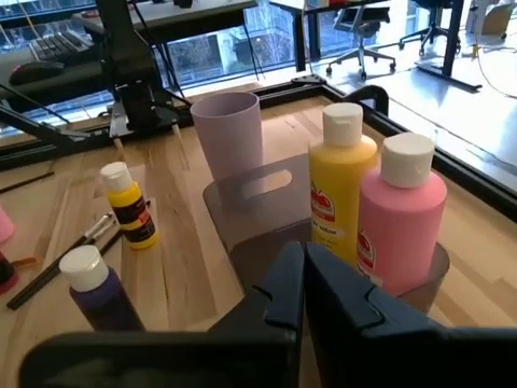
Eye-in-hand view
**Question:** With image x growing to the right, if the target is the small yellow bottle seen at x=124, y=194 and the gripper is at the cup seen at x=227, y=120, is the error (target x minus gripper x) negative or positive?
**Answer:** negative

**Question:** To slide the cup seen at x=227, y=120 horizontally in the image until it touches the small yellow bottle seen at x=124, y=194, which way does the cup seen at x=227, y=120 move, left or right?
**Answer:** left

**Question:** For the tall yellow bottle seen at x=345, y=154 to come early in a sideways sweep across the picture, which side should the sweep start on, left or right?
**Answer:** right

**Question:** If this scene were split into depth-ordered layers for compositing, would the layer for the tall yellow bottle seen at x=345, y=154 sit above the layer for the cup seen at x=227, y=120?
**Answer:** yes

